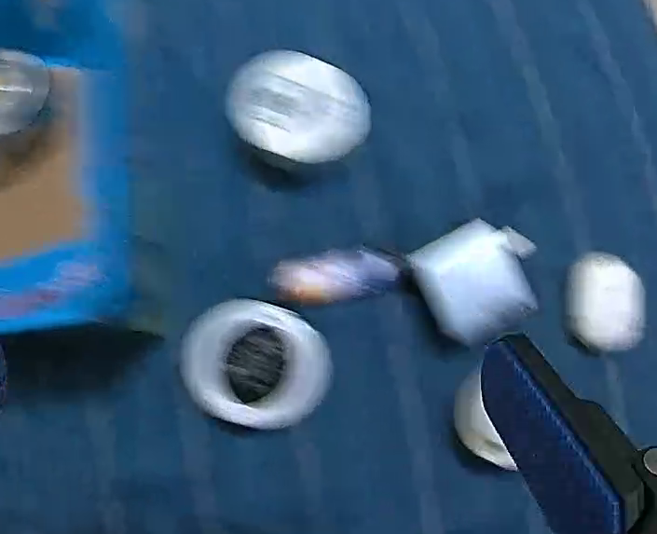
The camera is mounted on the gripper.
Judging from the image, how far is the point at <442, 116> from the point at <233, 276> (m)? Roughly 0.169 meters.
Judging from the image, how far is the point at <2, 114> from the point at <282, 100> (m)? Roughly 0.180 meters.
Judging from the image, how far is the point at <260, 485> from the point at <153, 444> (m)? Roughly 0.072 meters.
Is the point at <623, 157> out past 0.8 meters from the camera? no
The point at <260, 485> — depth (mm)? Maybe 337 millimeters.
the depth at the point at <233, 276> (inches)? Depth: 13.9 inches.
